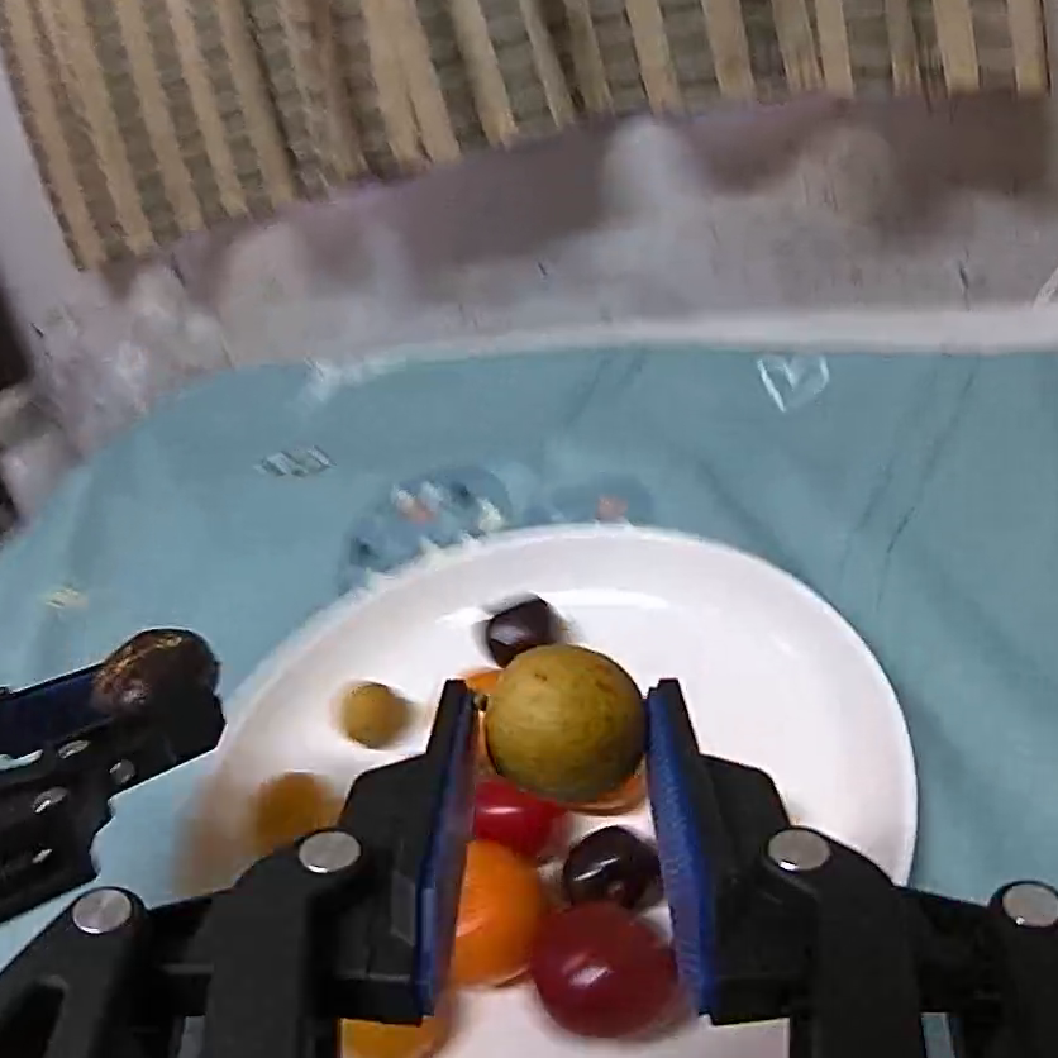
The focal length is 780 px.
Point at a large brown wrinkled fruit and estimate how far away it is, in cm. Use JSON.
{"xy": [566, 718], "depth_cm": 12.0}
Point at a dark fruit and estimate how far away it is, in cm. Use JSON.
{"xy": [601, 968], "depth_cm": 17.4}
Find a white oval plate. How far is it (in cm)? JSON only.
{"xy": [784, 695], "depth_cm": 26.1}
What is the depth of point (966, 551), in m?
0.300
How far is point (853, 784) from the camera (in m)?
0.218
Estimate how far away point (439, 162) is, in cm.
78.7
